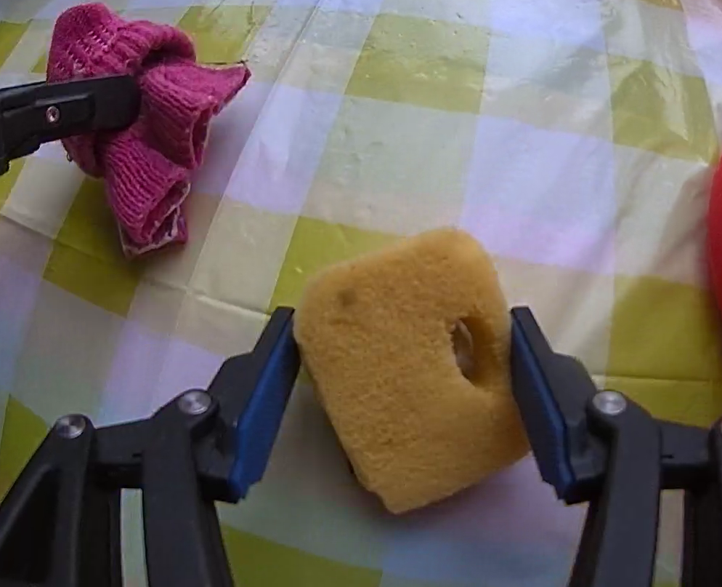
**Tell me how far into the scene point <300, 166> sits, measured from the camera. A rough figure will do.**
16 centimetres.

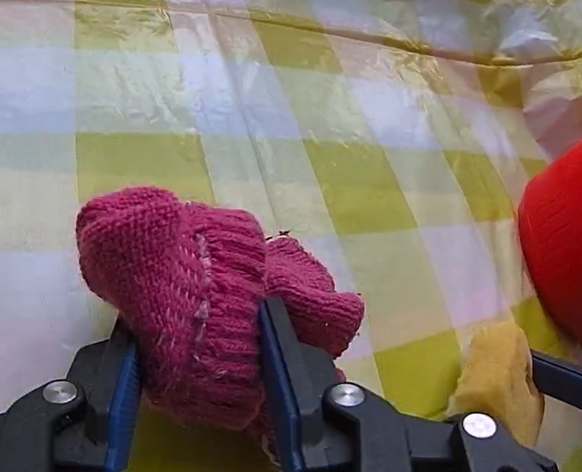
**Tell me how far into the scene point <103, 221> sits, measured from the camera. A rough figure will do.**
9 centimetres.

